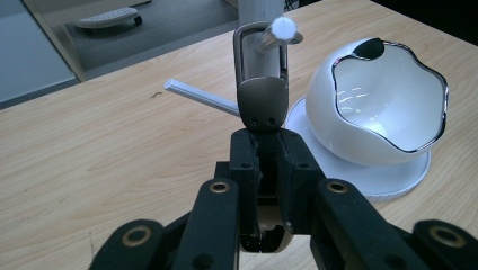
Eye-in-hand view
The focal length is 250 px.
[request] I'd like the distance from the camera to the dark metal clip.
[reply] 10.7 centimetres
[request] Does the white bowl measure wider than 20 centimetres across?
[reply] no
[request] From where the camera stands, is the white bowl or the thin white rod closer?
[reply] the thin white rod
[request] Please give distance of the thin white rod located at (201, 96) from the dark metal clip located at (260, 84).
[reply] 4.8 centimetres
